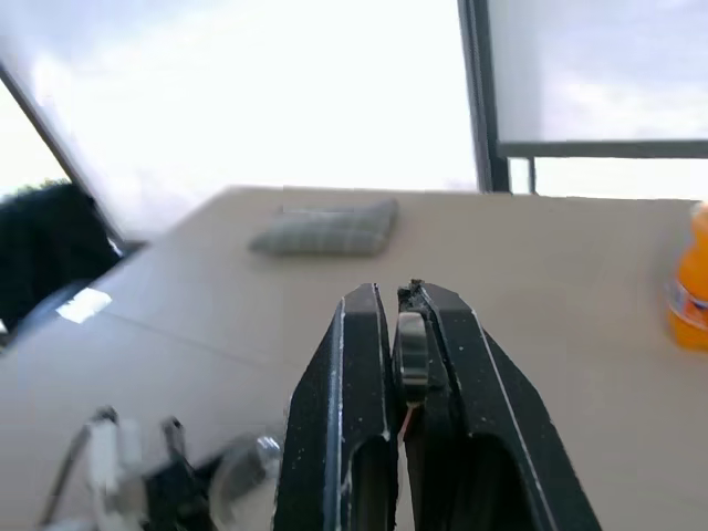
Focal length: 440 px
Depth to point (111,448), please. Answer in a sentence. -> The camera sees point (111,448) at a depth of 10.4 inches.
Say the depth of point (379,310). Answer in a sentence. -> From the lens, point (379,310) is about 3.1 inches away.
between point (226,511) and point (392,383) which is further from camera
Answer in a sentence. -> Of point (226,511) and point (392,383), the more remote from the camera is point (226,511).
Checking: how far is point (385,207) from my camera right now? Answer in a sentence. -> Point (385,207) has a depth from the camera of 25.6 inches.
